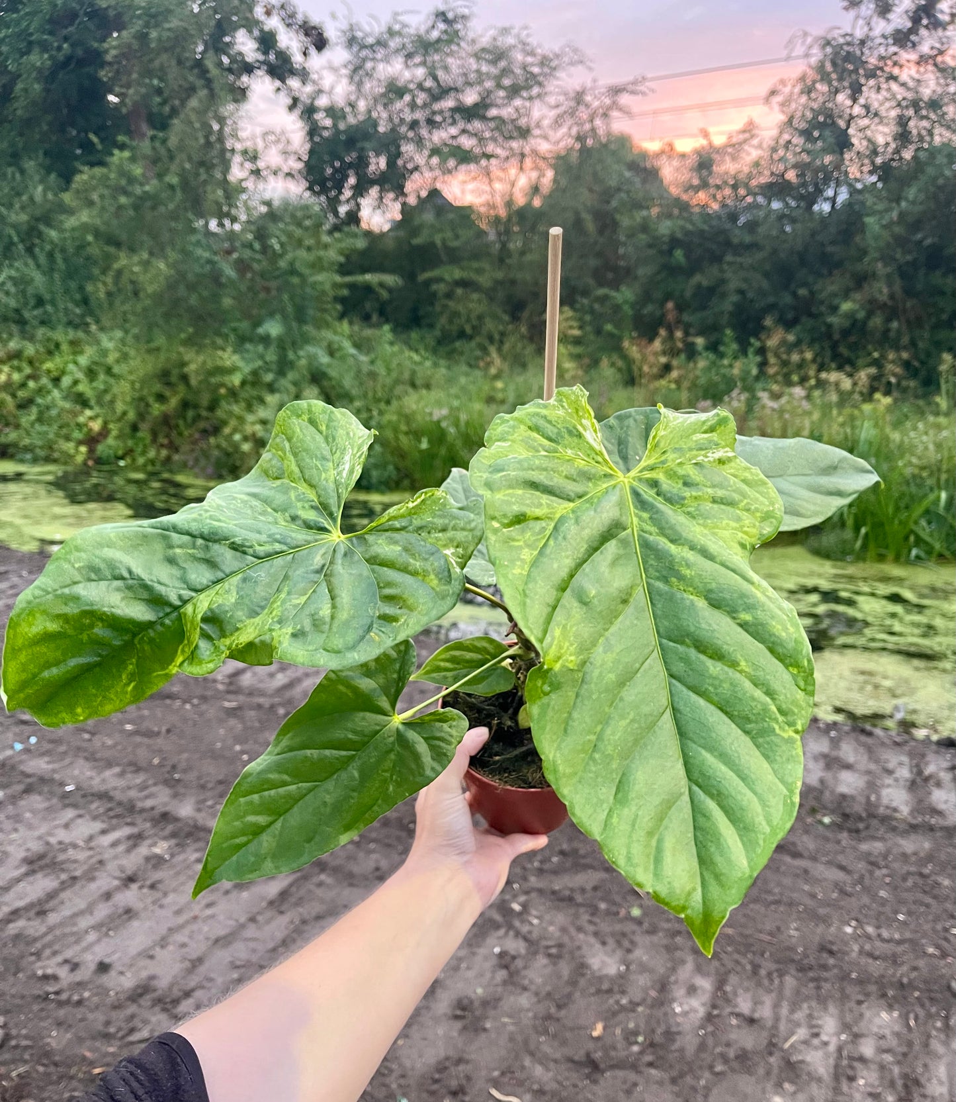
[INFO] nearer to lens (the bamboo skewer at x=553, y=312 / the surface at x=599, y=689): the surface at x=599, y=689
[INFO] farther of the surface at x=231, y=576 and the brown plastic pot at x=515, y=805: the brown plastic pot at x=515, y=805
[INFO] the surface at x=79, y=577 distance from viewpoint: 21 inches
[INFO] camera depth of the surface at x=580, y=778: 20 inches
